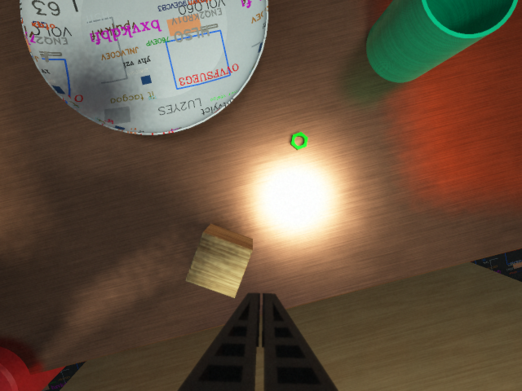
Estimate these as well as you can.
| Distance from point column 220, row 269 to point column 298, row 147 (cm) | 14.3cm |
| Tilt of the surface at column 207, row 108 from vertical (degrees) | 59 degrees |
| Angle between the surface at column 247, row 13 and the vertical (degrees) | 66 degrees |
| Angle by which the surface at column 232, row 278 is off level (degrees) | 0 degrees |
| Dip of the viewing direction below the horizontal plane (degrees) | 86 degrees |
